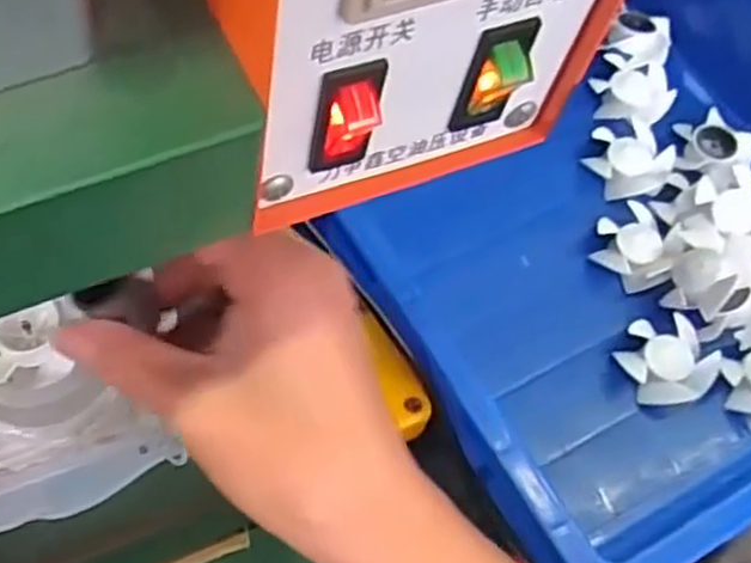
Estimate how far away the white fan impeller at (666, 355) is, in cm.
44.0
